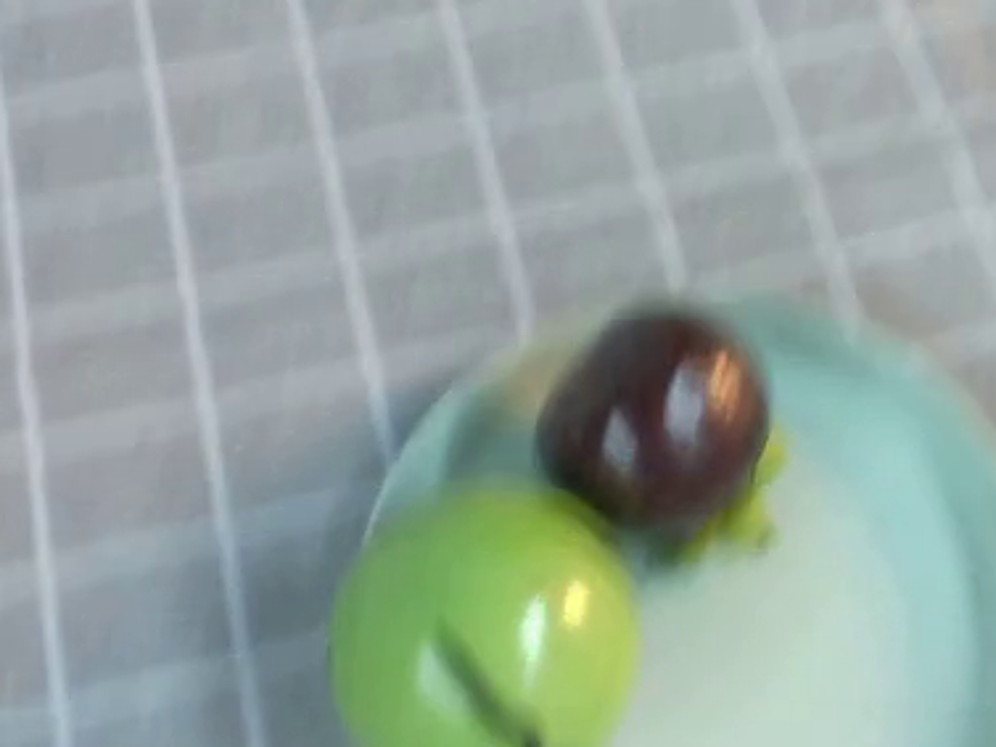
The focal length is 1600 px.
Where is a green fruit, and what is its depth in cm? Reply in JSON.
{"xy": [484, 637], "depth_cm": 37.5}
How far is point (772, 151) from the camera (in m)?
0.52
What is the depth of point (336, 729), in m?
0.43
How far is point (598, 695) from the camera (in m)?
0.38
